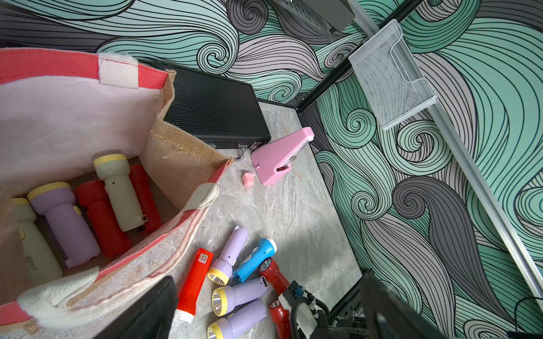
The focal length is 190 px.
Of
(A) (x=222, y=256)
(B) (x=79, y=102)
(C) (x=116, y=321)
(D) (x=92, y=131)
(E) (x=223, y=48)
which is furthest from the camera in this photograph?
(E) (x=223, y=48)

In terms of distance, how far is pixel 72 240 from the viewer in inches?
11.10

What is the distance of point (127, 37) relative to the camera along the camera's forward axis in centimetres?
44.4

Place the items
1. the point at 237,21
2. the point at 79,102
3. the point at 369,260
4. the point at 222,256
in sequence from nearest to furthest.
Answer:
the point at 79,102, the point at 222,256, the point at 237,21, the point at 369,260

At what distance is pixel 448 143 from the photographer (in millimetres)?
544

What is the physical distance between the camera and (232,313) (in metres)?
0.400

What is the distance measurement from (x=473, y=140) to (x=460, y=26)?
0.981ft

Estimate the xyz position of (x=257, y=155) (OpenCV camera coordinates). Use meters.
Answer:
(-0.033, -0.051, 0.589)

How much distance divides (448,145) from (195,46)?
75.9 cm

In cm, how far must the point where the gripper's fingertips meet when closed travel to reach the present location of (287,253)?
49.0

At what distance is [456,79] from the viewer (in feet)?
1.776

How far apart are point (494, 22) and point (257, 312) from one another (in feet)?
2.881

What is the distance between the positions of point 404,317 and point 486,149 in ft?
2.324

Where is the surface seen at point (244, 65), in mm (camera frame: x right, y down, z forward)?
(-78, -331, 623)

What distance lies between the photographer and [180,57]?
52.7 cm

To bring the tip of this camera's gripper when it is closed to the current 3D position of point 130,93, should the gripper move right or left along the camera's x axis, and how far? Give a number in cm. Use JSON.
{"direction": "left", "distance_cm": 18.4}

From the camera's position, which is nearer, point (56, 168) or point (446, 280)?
point (56, 168)

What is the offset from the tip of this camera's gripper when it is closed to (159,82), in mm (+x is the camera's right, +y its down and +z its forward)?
(-149, -167, 165)

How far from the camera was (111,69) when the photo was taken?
0.223 m

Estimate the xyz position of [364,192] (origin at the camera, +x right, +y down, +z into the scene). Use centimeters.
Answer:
(38.9, 7.4, 76.5)

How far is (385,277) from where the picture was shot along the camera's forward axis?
2.409ft

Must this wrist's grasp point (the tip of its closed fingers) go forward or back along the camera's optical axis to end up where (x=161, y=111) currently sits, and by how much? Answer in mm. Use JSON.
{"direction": "forward", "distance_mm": 138}

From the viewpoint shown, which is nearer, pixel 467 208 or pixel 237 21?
pixel 237 21

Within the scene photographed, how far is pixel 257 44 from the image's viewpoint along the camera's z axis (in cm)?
57.6

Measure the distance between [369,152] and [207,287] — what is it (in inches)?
27.11

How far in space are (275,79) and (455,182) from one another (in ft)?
2.189

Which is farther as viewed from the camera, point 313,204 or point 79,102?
point 313,204
